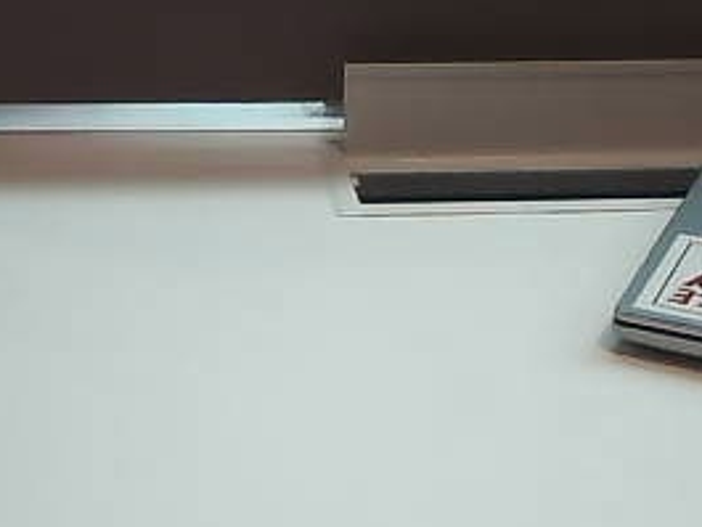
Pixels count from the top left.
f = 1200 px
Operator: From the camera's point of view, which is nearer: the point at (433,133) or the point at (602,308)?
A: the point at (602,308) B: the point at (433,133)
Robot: A
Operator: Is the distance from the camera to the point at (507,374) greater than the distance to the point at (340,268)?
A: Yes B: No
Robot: B
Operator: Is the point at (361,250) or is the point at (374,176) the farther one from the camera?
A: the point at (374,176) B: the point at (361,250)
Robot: A
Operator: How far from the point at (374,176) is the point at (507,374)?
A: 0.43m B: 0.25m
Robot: B
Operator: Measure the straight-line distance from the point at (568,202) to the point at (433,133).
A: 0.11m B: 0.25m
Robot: A
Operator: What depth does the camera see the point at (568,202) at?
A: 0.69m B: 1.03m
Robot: A
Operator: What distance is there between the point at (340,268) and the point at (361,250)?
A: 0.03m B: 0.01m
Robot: A
